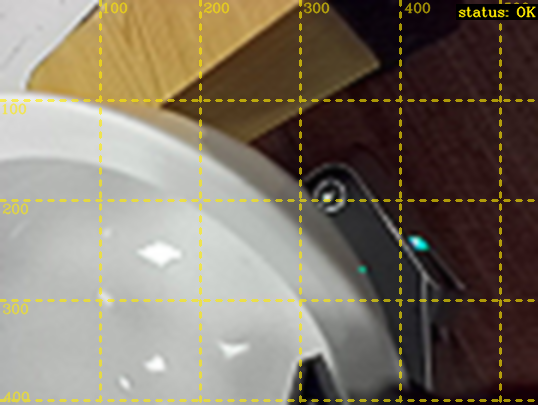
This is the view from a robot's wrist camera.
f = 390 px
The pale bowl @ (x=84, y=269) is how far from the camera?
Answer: 17.8 cm
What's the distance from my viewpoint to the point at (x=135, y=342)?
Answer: 18.4 cm
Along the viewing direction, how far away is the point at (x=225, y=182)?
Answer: 12.2 cm
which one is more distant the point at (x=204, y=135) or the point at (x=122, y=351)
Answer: the point at (x=122, y=351)
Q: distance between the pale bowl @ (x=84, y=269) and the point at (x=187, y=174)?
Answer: 9.0 cm
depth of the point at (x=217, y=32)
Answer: 17.7 cm
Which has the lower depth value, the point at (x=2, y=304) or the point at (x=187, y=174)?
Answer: the point at (x=187, y=174)
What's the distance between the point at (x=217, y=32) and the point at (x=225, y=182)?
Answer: 9.0 cm
